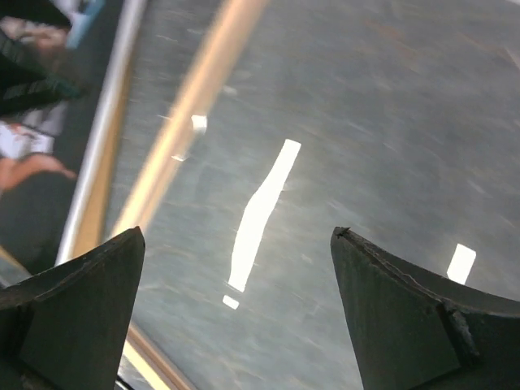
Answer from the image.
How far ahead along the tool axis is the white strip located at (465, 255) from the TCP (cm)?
around 3.6 cm
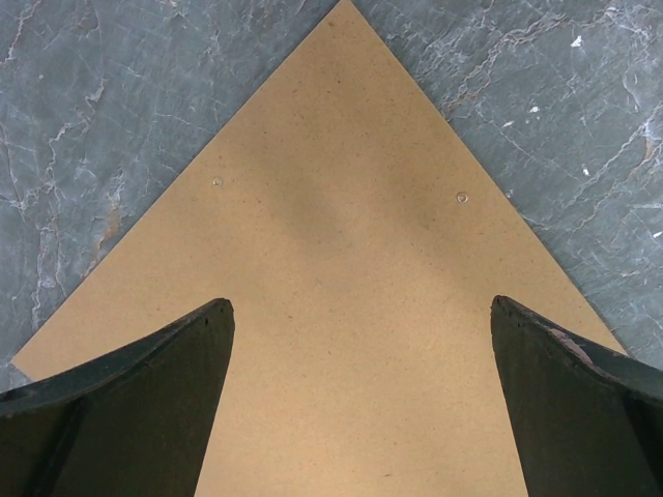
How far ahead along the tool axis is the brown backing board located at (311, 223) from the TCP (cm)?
around 6.0 cm
